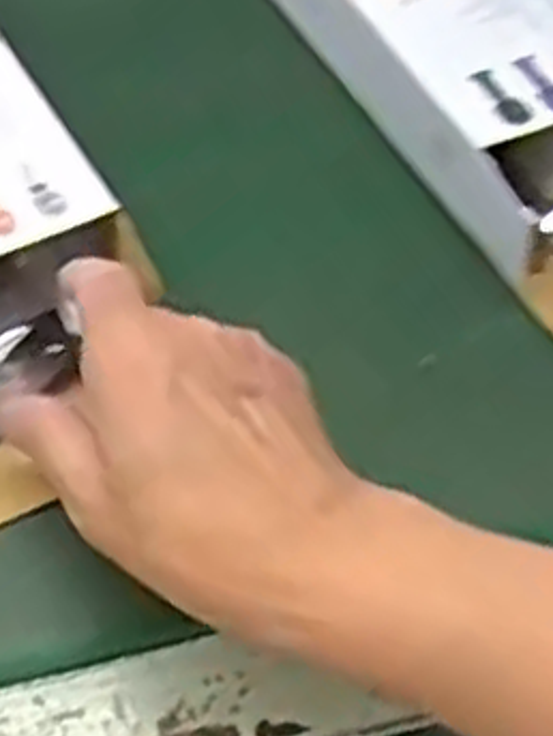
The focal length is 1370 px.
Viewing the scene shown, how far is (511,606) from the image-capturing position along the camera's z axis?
0.339 m

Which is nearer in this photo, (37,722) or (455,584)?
(455,584)

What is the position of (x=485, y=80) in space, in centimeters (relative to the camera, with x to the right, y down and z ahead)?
(7.8, -10.8, 52.0)

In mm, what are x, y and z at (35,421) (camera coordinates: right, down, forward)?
(-76, 17, 430)

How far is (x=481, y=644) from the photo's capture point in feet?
1.109

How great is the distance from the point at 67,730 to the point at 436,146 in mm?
255

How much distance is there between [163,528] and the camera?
372mm

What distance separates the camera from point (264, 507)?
365mm

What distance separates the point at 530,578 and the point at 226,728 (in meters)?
0.118

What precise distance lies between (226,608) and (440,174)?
23.6cm

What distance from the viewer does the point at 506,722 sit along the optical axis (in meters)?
0.338

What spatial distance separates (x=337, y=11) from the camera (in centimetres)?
55.2

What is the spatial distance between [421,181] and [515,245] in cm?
5.8

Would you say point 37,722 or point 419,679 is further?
point 37,722

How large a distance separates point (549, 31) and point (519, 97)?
3.8cm

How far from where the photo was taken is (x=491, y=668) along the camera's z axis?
1.105ft

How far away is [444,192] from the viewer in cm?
54.4

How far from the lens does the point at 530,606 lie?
0.338 m

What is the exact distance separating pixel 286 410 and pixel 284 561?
0.049 metres

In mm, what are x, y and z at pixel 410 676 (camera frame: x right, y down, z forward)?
(32, 74, 346)
